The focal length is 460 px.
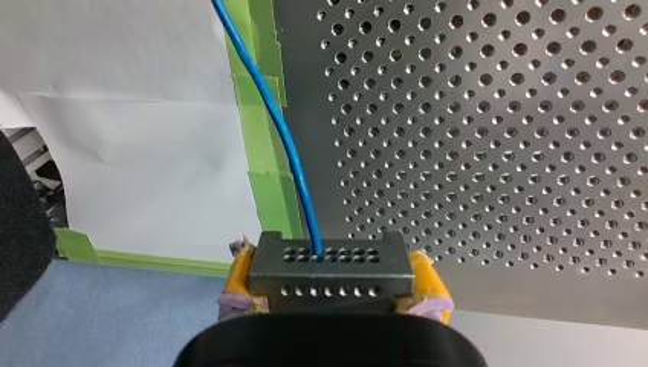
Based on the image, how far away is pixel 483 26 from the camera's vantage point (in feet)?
0.976

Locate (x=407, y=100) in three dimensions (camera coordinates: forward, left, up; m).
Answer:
(0.340, -0.060, 0.071)

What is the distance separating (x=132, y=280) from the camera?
637mm

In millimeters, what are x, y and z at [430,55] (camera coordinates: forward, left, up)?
(320, -72, 97)

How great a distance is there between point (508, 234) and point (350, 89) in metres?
0.181

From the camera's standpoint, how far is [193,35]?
358mm

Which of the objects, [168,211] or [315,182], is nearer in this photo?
[315,182]

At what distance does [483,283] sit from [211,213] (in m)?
0.274

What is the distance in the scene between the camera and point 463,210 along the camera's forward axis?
1.269 ft

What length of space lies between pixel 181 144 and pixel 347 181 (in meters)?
0.160

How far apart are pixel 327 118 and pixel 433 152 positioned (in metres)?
0.087

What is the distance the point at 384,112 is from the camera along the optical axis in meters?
0.351

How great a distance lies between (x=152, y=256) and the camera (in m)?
0.547

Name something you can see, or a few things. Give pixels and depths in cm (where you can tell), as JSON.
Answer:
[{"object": "desk", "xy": [497, 153], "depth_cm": 34.7}, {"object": "connector", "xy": [329, 259]}, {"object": "blue cable", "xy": [286, 138]}]

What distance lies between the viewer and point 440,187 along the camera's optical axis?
1.248ft

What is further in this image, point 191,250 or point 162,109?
point 191,250

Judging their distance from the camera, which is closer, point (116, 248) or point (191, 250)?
point (191, 250)

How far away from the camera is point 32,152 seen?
0.529m
